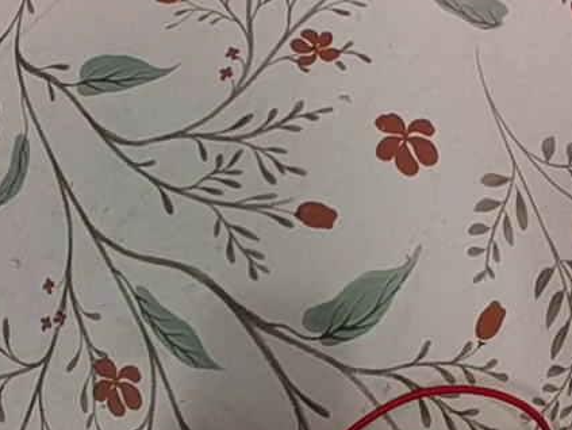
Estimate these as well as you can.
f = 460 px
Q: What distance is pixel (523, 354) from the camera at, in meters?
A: 0.098 m, roughly.
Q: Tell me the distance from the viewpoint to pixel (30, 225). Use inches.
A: The depth is 4.7 in.
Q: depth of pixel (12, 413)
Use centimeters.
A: 10.7 cm from the camera.
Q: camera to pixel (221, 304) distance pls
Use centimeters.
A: Its depth is about 10.8 cm.
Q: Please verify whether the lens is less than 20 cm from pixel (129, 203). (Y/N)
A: Y
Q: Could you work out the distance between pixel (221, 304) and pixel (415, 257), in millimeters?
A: About 48 mm, straight-line.
